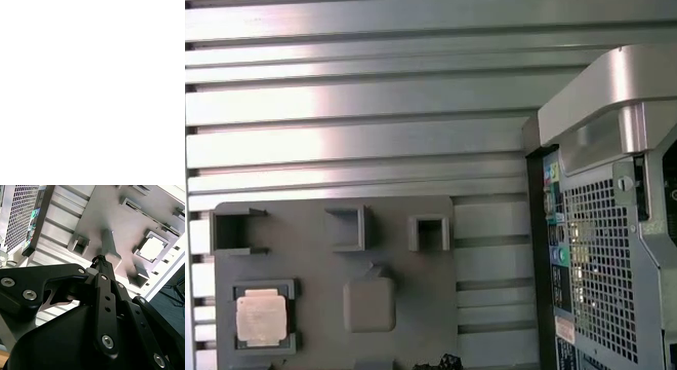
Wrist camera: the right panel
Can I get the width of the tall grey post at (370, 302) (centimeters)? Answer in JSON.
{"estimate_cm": 2.9}

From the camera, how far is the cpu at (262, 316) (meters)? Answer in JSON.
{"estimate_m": 0.351}

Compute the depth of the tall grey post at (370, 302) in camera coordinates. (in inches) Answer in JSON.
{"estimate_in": 9.1}

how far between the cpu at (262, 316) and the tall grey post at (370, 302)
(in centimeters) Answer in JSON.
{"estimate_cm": 16.4}

